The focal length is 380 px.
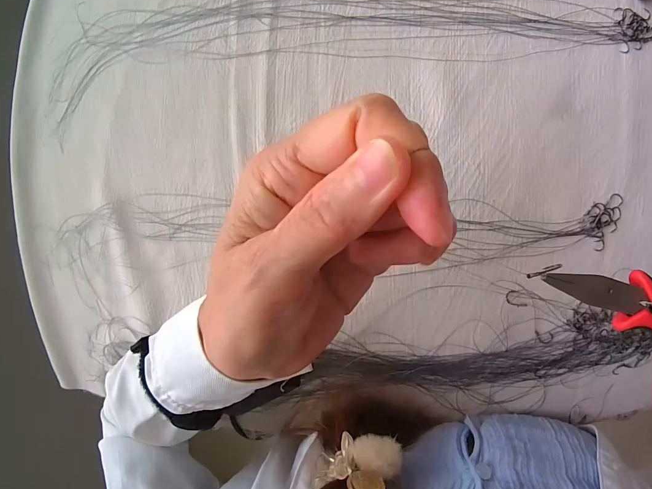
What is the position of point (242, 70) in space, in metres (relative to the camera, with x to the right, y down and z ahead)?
(-0.061, -0.108, 0.223)

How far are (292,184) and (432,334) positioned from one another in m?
0.169

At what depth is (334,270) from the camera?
0.453ft

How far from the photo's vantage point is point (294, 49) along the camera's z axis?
8.37 inches

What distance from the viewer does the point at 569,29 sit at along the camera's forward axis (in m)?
0.168

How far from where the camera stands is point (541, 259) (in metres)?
0.208

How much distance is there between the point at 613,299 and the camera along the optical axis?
4.31 inches

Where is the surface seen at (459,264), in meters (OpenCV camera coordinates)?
(0.082, 0.012, 0.222)

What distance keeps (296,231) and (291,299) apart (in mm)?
20

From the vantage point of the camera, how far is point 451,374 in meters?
0.240

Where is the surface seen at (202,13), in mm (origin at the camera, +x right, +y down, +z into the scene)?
(-100, -153, 220)

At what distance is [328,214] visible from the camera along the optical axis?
92 mm

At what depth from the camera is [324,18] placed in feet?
0.669

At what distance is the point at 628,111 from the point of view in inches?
6.72

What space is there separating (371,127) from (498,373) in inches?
8.32
